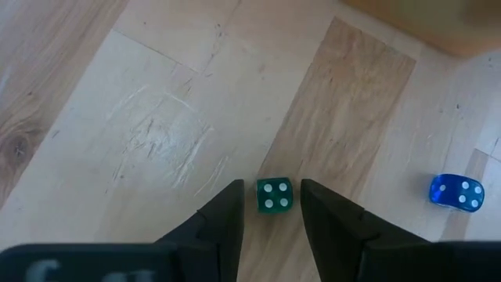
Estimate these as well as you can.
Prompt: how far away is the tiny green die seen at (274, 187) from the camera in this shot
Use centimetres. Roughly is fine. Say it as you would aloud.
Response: Ten centimetres.

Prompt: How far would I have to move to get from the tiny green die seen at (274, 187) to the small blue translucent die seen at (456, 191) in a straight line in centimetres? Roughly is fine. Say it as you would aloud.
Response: Eight centimetres.

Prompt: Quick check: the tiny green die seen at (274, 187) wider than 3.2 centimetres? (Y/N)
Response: N.

